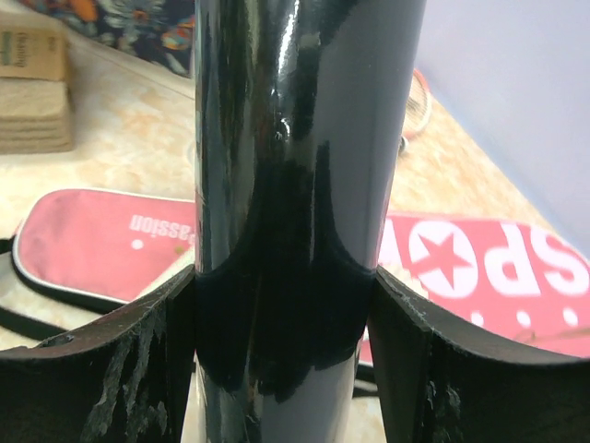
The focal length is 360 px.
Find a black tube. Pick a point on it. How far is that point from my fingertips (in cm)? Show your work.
Where the fingertips would meet: pixel (285, 273), depth ≈ 14.9 cm
Black tube: pixel (304, 83), depth ≈ 8.5 cm
Ahead = object depth − fingertip depth = 8.5 − 14.9 = -6.4 cm
Right of the fingertips ≈ 0.6 cm
Down from the fingertips ≈ -5.3 cm
Distance = √(ahead² + right² + down²) = √((-6.4)² + 0.6² + (-5.3)²) = 8.3 cm
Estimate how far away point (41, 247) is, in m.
0.312
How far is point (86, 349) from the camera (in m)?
0.066
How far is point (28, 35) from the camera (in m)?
0.377
